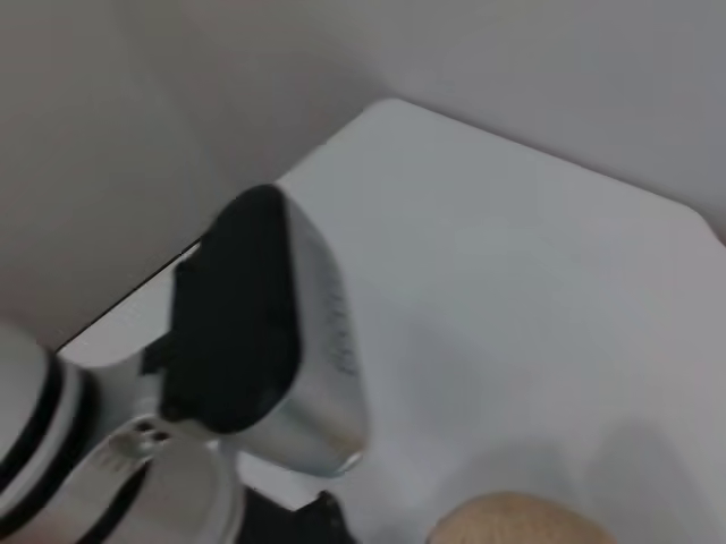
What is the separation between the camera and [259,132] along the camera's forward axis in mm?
962

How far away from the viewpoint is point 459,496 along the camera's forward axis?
0.438m

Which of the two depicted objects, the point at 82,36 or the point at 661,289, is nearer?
the point at 661,289

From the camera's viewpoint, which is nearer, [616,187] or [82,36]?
[616,187]

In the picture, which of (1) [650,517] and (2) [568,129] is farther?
(2) [568,129]

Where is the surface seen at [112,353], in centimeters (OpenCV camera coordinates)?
(-23.4, 7.2, 62.9)

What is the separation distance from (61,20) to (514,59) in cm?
50.0

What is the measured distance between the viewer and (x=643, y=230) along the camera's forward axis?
1.720ft

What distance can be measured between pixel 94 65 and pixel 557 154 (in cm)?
53.4

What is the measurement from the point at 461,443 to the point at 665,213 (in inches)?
9.40

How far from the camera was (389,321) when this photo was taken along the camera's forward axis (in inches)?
21.50

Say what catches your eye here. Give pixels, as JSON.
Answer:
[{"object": "pastry", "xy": [516, 520]}]

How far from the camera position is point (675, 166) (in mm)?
503

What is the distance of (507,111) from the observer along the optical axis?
610mm

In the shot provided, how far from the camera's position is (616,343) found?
1.542 feet

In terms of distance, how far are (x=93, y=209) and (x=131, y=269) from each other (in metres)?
0.111

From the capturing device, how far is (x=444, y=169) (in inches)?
25.36

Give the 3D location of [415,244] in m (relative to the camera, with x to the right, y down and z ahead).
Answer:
(0.039, -0.025, 0.593)
